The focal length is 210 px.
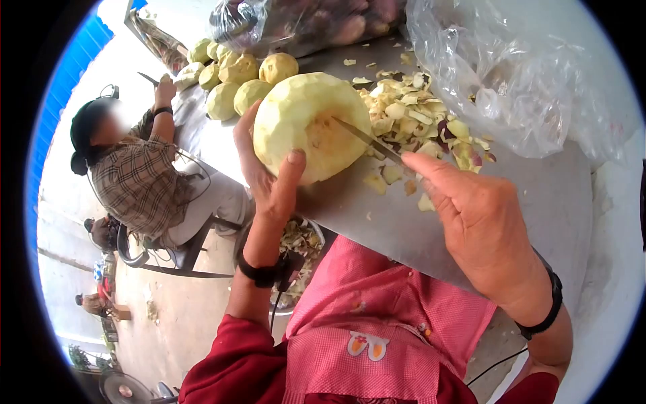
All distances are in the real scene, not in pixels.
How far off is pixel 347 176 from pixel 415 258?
0.139 meters

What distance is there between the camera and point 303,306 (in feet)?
1.371

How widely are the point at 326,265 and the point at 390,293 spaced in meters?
0.152

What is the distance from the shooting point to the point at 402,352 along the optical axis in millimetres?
245

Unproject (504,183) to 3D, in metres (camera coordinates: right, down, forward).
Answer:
(0.109, -0.015, 0.107)

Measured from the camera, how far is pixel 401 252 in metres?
0.227

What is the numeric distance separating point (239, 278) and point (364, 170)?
0.234m

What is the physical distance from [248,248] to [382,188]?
7.65 inches

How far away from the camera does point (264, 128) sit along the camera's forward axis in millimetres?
173

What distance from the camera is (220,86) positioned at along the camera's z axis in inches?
13.74

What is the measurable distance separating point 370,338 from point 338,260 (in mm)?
193

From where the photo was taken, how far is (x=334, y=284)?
16.37 inches

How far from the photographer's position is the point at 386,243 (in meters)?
0.235

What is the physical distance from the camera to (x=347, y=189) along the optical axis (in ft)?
0.892

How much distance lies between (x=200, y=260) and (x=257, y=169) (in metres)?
1.543

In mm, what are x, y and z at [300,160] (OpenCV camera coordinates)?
(-36, -40, 178)

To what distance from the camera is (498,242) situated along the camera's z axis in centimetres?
10.1

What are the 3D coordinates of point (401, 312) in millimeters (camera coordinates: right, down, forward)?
(123, 222, 379)
